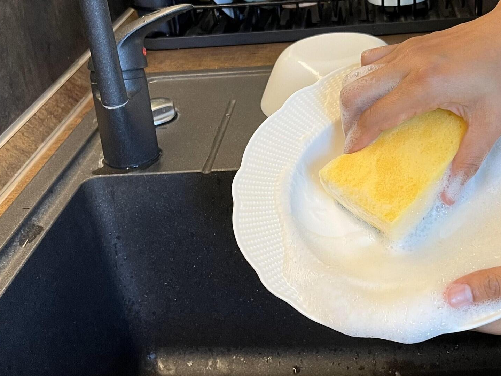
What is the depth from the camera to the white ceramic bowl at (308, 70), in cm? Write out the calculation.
Edge pixels: (261, 108), (379, 38)
True span across the view ≈ 16.1 cm
Apparent span = √((379 - 261)² + (108 - 38)²) = 137 px
Focal length ≈ 680 px
Distance = focal length · true span / apparent span = 680 · 16.1 / 137 = 79.9 cm
